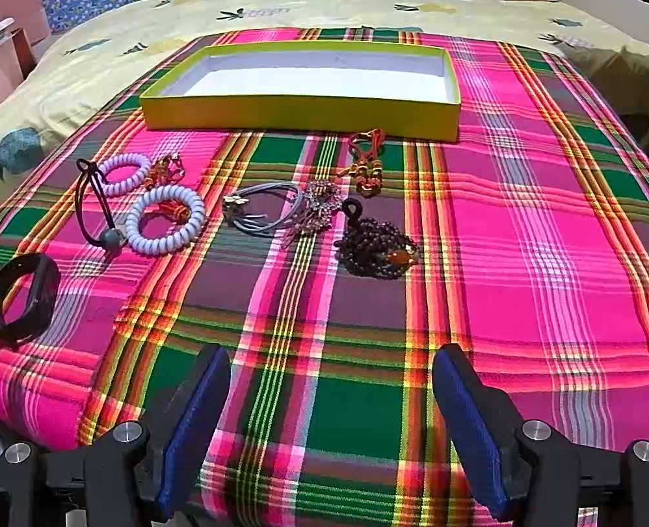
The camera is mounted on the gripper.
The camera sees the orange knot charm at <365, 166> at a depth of 27 cm.
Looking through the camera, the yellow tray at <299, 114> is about 30 cm away.
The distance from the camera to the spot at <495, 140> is 30 cm.
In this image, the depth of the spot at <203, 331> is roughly 19 cm.
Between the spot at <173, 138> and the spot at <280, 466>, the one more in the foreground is the spot at <280, 466>.
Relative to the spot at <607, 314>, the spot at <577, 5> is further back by 90 cm.
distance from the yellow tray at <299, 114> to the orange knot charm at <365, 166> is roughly 8 cm
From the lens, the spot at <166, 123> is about 33 cm away.
